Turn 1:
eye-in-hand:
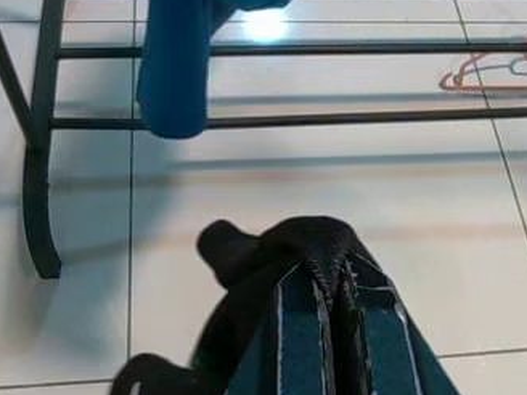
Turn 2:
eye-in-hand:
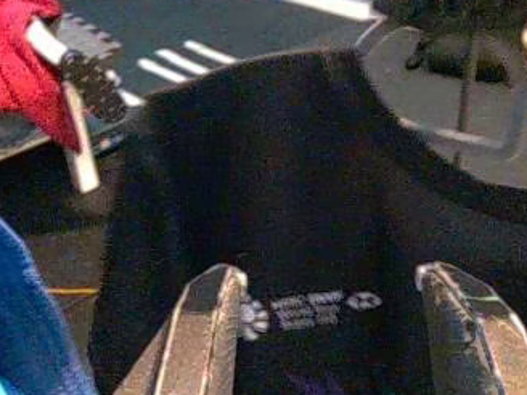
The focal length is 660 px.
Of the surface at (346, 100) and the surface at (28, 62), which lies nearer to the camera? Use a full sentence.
In the depth comparison of the surface at (346, 100) and the surface at (28, 62), the closer one is the surface at (346, 100).
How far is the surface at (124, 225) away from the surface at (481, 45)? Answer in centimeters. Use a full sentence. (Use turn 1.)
The surface at (124, 225) and the surface at (481, 45) sit about 56.5 centimetres from each other.
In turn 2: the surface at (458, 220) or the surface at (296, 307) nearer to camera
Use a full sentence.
Of the two, the surface at (458, 220) and the surface at (296, 307), the one nearest the camera is the surface at (458, 220).
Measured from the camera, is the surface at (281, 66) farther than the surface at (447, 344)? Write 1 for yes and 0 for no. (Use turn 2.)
1
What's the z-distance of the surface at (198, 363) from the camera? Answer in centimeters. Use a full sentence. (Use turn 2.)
The range from the camera to the surface at (198, 363) is 8.4 centimetres.
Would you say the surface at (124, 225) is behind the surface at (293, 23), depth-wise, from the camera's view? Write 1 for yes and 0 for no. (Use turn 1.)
0
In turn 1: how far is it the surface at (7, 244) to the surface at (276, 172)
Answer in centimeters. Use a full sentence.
The surface at (276, 172) lies at a distance from the surface at (7, 244) of about 35.2 centimetres.
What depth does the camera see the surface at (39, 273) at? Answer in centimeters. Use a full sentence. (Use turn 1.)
From where the picture was taken, the surface at (39, 273) is about 78.9 centimetres away.
